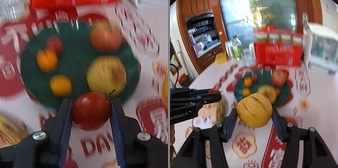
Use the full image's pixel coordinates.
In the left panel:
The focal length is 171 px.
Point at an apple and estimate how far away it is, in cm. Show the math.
Pixel: (105, 37)
Endpoints: (90, 42), (119, 29)
Span in the image = √((119 − 90)² + (42 − 29)²) = 32 px
Real span ≈ 6.8 cm
Distance from the camera = focal length × real span ÷ span in the image = 171 × 6.8 ÷ 32 = 36.3 cm
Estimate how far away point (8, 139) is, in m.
0.215
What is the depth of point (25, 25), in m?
0.412
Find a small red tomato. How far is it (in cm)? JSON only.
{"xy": [91, 115], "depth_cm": 10.8}
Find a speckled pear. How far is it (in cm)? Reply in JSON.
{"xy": [106, 76], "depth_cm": 27.9}
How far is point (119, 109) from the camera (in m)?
0.106
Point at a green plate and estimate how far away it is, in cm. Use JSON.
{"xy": [78, 67], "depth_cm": 34.8}
